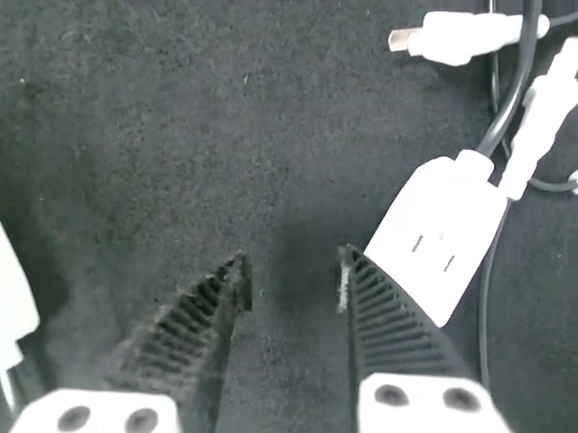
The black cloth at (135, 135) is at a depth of 14.4 centimeters.
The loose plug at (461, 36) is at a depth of 13.1 centimeters.
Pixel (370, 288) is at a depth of 11.0 centimeters.
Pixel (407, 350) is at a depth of 8.9 centimeters.
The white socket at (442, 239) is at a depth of 13.0 centimeters.
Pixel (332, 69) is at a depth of 14.7 centimeters.
